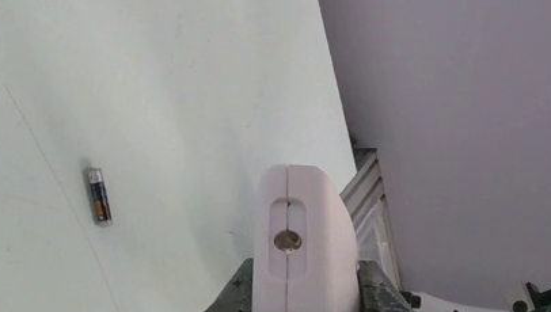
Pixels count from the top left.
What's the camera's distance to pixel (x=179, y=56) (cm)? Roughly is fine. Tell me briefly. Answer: Seen from the camera, pixel (x=179, y=56) lies at a depth of 51 cm.
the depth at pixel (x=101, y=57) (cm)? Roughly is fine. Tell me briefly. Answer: From where the picture was taken, pixel (x=101, y=57) is about 44 cm away.
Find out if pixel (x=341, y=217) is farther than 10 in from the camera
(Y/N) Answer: N
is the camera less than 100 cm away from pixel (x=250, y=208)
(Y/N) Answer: Y
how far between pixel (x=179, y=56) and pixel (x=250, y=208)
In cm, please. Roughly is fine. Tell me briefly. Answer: The actual distance between pixel (x=179, y=56) and pixel (x=250, y=208) is close to 17 cm.
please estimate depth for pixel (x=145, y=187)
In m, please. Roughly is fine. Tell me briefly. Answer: The camera sees pixel (x=145, y=187) at a depth of 0.48 m.
